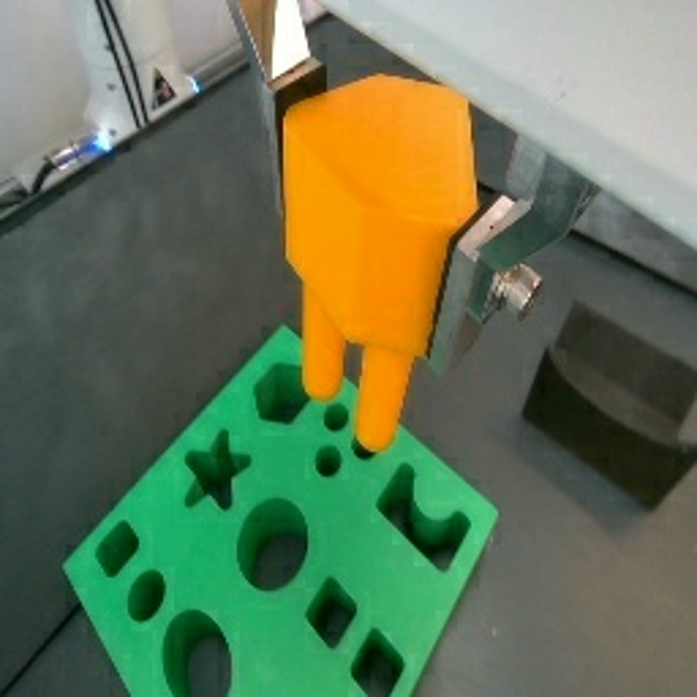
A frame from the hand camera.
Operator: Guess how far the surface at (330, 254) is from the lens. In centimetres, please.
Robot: About 12.9 cm
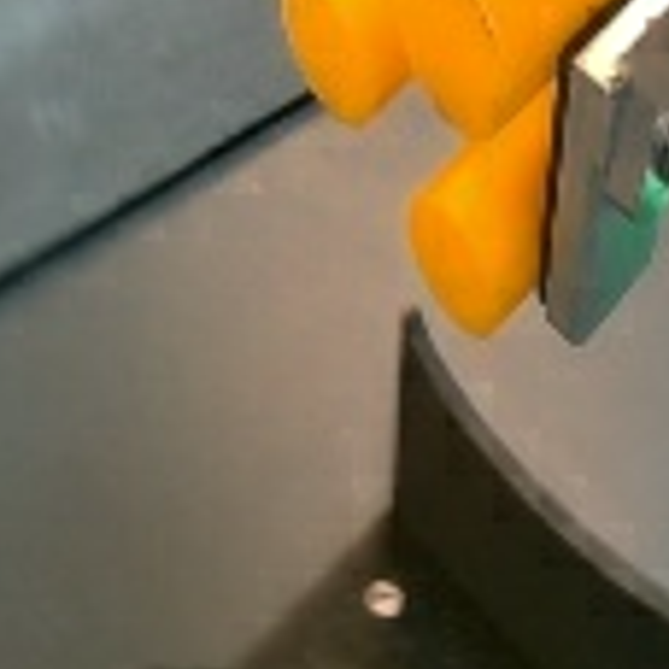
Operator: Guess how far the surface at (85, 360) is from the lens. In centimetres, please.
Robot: About 36.6 cm
